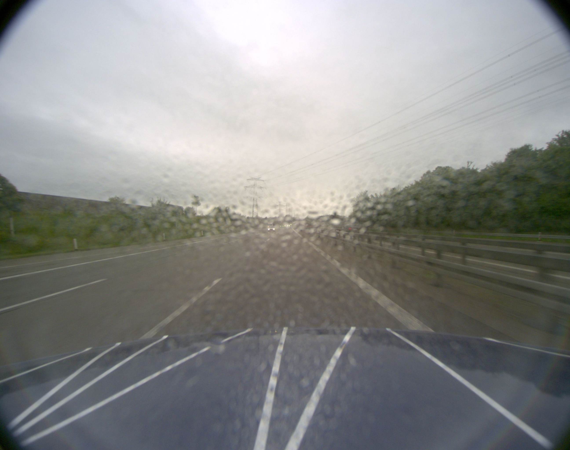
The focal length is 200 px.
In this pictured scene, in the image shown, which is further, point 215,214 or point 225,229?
point 215,214

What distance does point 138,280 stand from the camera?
21.9 ft

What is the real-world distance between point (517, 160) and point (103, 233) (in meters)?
62.7

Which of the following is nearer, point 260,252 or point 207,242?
point 260,252

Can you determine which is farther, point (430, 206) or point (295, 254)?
point (430, 206)

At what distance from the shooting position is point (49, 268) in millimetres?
9416

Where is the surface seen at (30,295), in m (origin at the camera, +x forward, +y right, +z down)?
(5.43, -6.93, 1.84)

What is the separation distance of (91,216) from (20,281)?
79.0ft

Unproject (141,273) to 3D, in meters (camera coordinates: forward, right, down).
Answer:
(7.59, -5.49, 1.75)

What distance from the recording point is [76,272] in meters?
8.24

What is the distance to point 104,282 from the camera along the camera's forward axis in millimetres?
6515

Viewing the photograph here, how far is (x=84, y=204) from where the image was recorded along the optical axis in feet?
84.0

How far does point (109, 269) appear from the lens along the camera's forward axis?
8.58m

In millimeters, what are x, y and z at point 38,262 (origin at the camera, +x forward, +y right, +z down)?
(11381, -14062, 2003)

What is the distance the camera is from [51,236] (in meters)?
19.0

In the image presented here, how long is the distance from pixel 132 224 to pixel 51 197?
8470 mm

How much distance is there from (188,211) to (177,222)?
69.5 feet

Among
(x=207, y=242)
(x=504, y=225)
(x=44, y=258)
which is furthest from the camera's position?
(x=504, y=225)

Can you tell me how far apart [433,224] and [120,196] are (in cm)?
7256

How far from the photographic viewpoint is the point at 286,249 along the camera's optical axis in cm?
1336

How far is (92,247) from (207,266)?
704 inches

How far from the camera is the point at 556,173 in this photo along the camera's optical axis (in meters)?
27.1

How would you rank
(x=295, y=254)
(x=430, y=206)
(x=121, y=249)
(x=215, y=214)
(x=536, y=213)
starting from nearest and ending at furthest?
(x=295, y=254), (x=121, y=249), (x=536, y=213), (x=430, y=206), (x=215, y=214)
